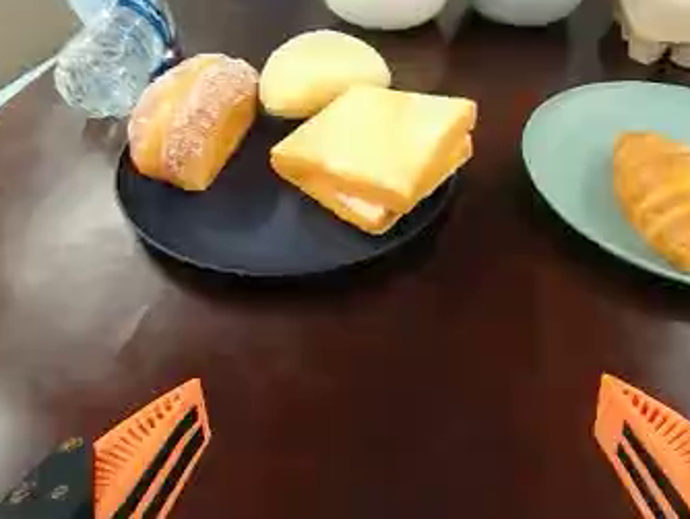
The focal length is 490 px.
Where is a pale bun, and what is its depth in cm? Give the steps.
Location: (323, 71)
Opposite edges: (259, 94), (372, 50)
Span in the image = √((372 - 259)² + (94 - 50)²) = 121 px
Real span ≈ 10.2 cm
Depth = focal length × real span / span in the image = 490 × 10.2 / 121 = 41.3 cm
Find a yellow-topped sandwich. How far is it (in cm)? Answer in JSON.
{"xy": [372, 151], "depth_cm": 33.5}
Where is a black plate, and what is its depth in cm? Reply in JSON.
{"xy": [246, 251], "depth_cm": 32.3}
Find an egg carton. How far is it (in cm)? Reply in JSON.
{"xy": [676, 13], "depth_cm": 48.9}
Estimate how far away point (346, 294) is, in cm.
30.9
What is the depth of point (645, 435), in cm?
14.5
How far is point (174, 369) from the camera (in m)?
0.27
